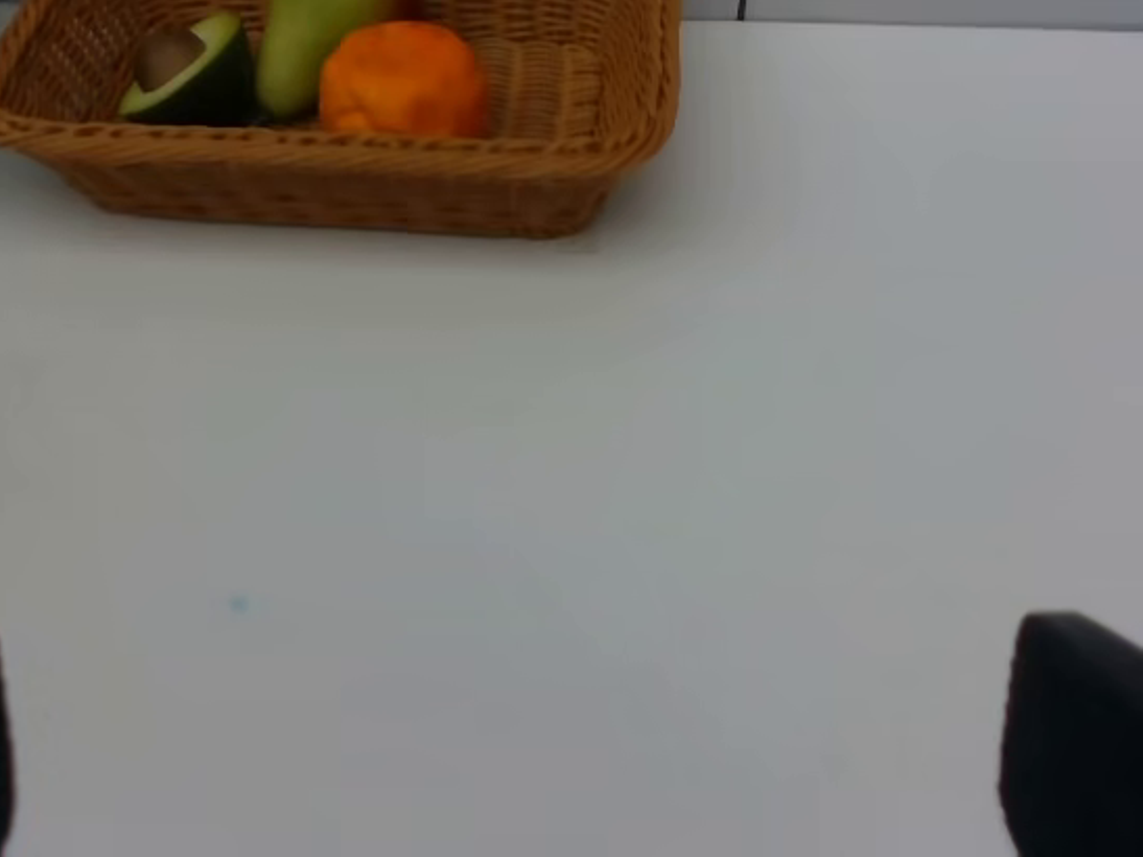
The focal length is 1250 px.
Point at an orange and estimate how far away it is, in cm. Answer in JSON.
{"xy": [412, 78], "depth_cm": 53.2}
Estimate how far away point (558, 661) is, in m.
0.417
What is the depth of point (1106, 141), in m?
0.601
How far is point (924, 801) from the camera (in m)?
0.382
